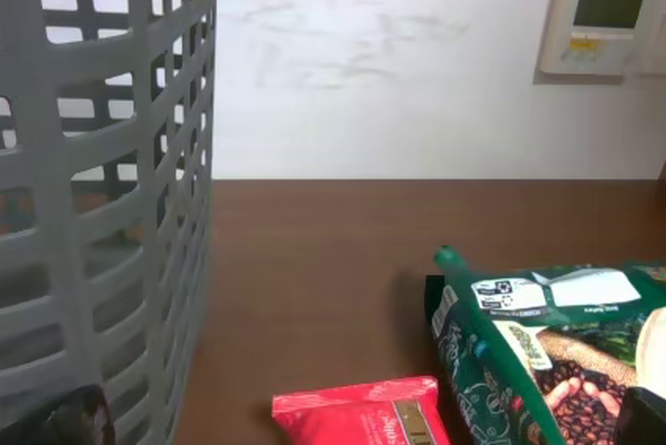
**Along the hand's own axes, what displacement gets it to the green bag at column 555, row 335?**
right by 0.112 metres; down by 0.114 metres; forward by 0.177 metres

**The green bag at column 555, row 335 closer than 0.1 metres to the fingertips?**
nope

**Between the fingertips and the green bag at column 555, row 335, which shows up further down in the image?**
the fingertips

